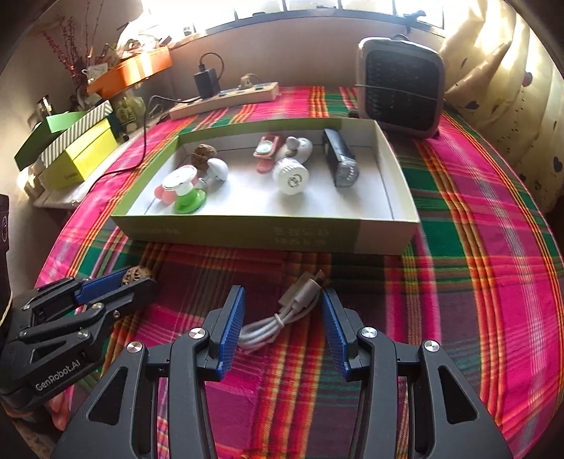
**Question:** Depth estimate for the spot at (352, 264), please. (Unit: cm)
**Answer:** 13.7

**Question:** How far would I have to move to get from the spot at (155, 150) to the spot at (327, 349) in a straight line in cm?
**Answer:** 38.0

**Question:** camera to the spot at (376, 71) longer than camera to the spot at (283, 371)?
**Answer:** yes

**Question:** Which lies at a shorter distance from the camera: the spot at (155, 150) or the spot at (322, 386)?
**Answer:** spot at (322, 386)

**Question:** What's the depth of the spot at (327, 349) in this frame in cm?
**Answer:** 10.8

**Question:** What's the camera's distance to the spot at (378, 171) in cm?
**Answer:** 18.9

**Question:** How far is the spot at (322, 386) to the spot at (283, 371) in cm?
**Answer:** 2.3

